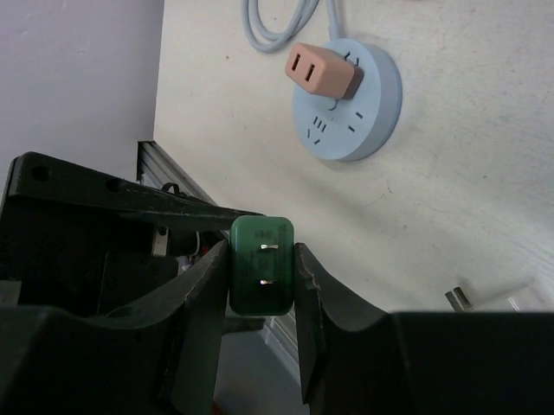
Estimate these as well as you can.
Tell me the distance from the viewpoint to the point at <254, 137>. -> About 433 mm
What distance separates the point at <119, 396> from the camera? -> About 47 mm
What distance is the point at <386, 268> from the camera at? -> About 299 mm
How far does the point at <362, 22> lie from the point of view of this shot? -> About 291 mm
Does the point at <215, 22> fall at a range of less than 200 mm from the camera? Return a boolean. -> False
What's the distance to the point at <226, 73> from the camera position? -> About 470 mm
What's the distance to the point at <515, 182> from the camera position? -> About 216 mm
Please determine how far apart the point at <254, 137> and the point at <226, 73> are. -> About 113 mm
